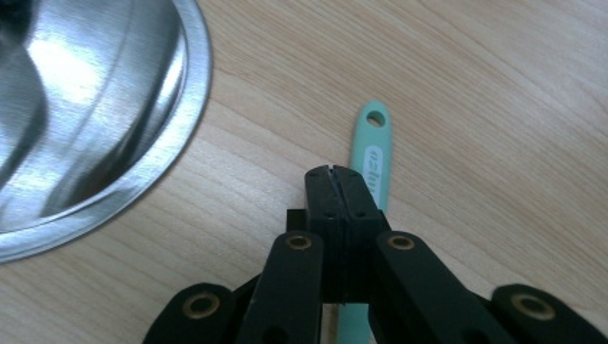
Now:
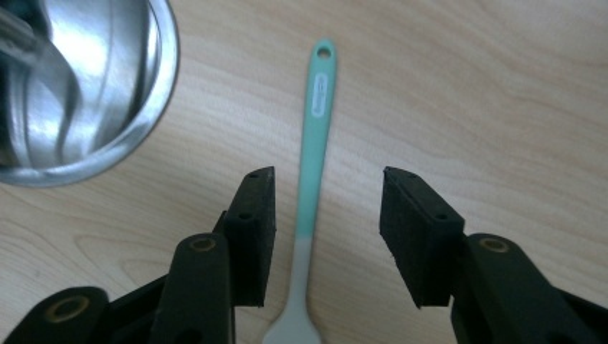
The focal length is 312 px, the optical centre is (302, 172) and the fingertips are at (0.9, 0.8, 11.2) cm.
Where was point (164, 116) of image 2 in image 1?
[165, 180]
